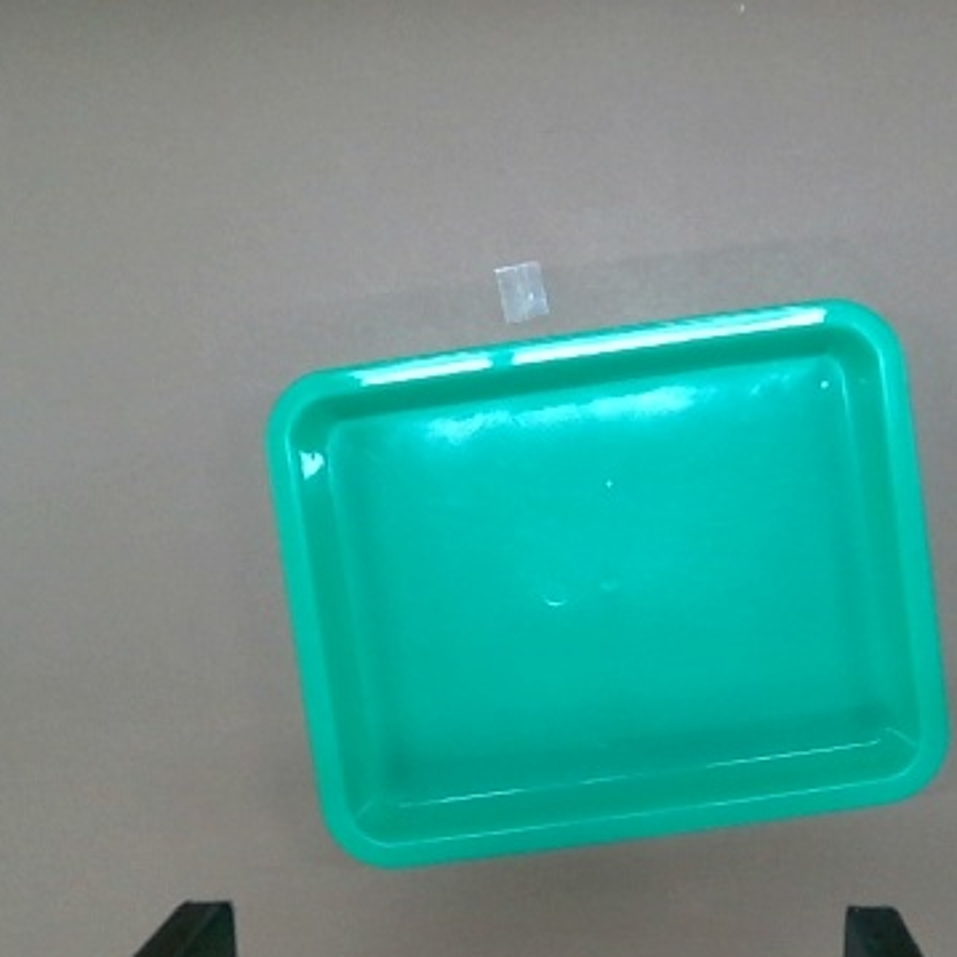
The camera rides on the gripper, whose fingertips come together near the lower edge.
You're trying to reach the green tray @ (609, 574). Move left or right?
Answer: Right
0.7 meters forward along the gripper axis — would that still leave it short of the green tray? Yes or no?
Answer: No
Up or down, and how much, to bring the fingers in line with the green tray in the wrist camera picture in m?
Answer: 0.007 meters up
